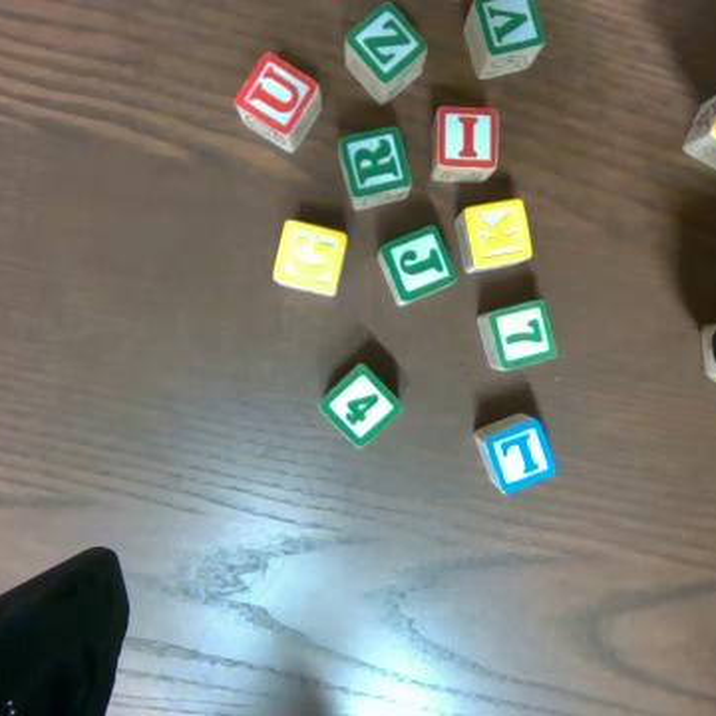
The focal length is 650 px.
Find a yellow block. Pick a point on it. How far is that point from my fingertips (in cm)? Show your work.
Where the fingertips would meet: pixel (425, 587), depth ≈ 9.5 cm
Yellow block: pixel (311, 249), depth ≈ 30.9 cm
Ahead = object depth − fingertip depth = 30.9 − 9.5 = 21.4 cm
Right of the fingertips ≈ -5.7 cm
Down from the fingertips ≈ -8.6 cm
Total distance = √(ahead² + right² + down²) = √(21.4² + (-5.7)² + (-8.6)²) = 23.8 cm
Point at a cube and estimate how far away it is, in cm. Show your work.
Position in the image: (416, 265)
Edge pixels: (387, 278), (447, 252)
Size in pixels = √((447 − 387)² + (278 − 252)²) = 65 px
Real size ≈ 3.2 cm
Depth = focal length × real size / size in pixels = 650 × 3.2 / 65 = 32.0 cm
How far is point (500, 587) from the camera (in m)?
0.356
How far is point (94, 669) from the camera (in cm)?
8.9
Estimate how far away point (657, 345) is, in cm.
36.3
